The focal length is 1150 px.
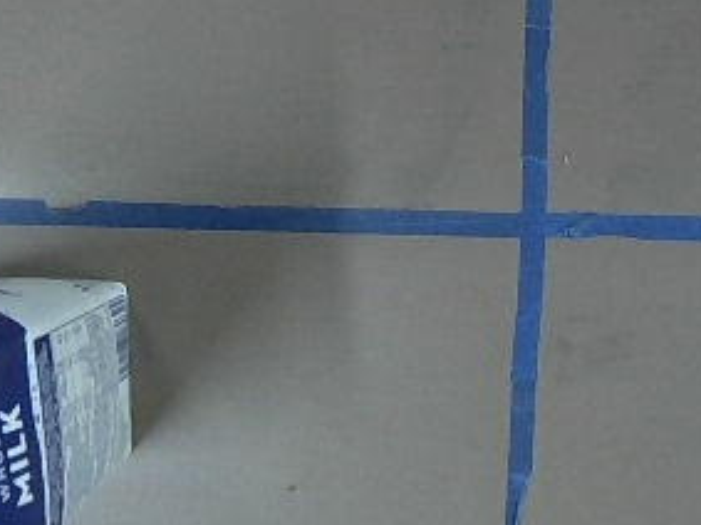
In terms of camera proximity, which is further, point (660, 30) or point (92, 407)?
point (660, 30)

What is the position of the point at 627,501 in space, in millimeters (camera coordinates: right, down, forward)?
(113, 98, 462)

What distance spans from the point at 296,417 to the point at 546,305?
110mm

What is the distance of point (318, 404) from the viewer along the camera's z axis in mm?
463

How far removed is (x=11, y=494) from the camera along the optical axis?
0.34 m

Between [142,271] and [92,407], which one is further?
[142,271]

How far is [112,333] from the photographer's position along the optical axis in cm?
43.8

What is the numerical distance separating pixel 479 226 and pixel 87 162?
15.3 centimetres

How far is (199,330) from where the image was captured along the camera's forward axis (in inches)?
18.16

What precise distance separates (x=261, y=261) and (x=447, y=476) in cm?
11.5

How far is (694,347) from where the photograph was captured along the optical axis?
0.45 meters

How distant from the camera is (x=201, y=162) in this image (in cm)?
45.2

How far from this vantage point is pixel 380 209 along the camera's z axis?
17.78 inches

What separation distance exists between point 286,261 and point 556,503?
5.80 inches

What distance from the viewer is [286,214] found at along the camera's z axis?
17.85 inches

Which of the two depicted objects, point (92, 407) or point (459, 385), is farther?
point (459, 385)

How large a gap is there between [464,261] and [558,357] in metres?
0.06

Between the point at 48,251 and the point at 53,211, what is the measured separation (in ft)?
0.05

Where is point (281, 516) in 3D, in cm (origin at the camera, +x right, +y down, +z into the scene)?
(-2.8, 10.3, 46.9)

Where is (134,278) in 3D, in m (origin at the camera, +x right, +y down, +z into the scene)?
(-0.084, 0.006, 0.460)

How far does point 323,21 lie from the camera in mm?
443
